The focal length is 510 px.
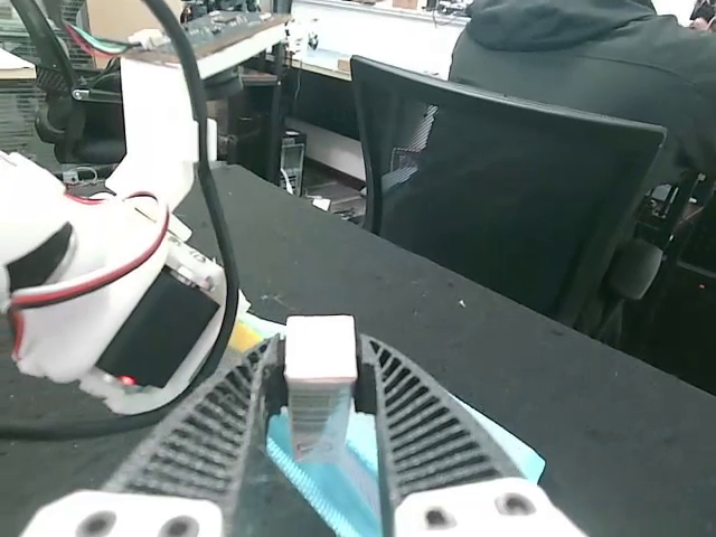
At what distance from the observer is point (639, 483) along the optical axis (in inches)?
12.05

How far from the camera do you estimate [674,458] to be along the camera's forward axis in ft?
1.071

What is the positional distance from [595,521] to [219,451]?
272mm

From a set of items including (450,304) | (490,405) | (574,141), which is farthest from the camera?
(574,141)

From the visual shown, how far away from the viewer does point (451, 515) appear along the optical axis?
0.075 meters

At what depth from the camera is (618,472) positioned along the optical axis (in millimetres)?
311

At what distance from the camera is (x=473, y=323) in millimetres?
433

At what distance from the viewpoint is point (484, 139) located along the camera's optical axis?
2.163 ft

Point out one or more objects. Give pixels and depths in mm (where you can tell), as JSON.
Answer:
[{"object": "black chair", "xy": [503, 190], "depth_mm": 676}, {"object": "small white eraser", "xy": [320, 350]}]

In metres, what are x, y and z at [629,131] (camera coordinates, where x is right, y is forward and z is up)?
(0.307, 0.564, 0.146)

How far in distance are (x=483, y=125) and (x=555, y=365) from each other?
0.363 metres

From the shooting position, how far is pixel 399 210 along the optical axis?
2.565 feet

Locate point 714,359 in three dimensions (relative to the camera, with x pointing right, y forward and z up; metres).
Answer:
(0.835, 1.168, -0.221)

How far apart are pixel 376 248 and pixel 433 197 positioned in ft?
0.787

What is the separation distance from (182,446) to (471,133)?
2.094 feet

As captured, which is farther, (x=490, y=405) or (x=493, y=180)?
(x=493, y=180)

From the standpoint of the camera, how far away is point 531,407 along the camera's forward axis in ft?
1.152

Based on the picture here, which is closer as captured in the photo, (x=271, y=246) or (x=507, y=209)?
(x=271, y=246)
